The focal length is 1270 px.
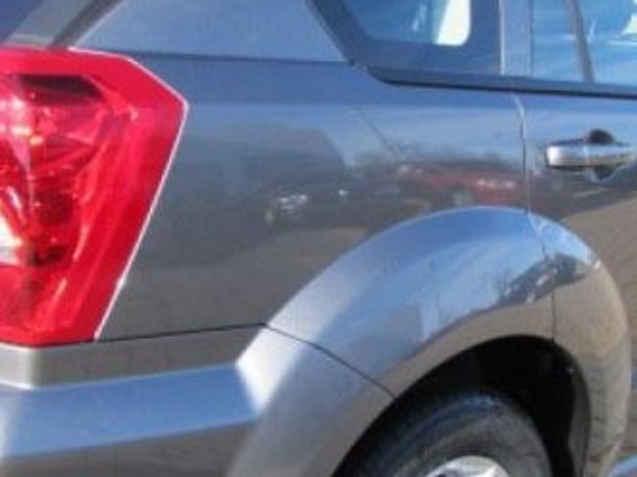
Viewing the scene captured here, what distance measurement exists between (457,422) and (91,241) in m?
0.85

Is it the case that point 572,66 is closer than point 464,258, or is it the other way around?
point 464,258

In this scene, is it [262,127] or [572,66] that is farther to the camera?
[572,66]

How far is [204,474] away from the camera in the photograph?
191 cm

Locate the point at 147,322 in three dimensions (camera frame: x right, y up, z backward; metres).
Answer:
(-0.25, -0.12, -1.86)

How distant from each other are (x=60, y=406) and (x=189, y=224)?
0.33 m

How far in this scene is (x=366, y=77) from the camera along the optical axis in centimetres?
222

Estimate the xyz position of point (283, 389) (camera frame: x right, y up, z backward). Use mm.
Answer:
(-54, -233, -1965)

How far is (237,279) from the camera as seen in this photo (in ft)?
6.37

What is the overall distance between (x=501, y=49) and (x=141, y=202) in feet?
3.29

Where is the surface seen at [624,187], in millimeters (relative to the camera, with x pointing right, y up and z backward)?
(648, 108, -2750)

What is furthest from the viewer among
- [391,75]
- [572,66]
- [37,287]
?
[572,66]

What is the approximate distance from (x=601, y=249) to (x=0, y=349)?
1370 mm

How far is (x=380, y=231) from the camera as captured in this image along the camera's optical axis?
2.15m

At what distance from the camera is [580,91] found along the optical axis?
2717 millimetres

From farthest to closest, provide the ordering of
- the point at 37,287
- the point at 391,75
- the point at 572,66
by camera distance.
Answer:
the point at 572,66 → the point at 391,75 → the point at 37,287

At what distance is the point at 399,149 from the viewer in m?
2.21

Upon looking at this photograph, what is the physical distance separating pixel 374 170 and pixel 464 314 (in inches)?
12.4

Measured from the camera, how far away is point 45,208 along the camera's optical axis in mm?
1791

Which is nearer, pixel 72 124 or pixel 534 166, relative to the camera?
pixel 72 124

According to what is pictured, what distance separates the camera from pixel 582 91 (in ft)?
8.94

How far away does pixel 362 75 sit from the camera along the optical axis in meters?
2.21

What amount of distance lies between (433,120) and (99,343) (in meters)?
0.79
